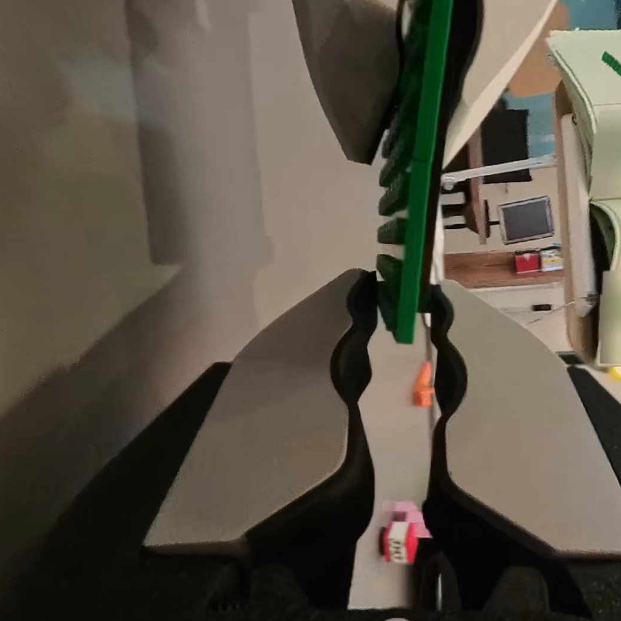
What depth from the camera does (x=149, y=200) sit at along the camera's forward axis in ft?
0.41

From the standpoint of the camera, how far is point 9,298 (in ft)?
0.30

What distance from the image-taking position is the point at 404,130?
0.10m

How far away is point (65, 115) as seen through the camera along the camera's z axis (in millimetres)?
104

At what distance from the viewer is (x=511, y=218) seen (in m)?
2.83

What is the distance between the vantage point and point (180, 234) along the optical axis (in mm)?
133

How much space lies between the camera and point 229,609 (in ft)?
0.21

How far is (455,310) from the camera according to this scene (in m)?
0.10

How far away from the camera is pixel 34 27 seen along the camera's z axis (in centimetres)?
9.9
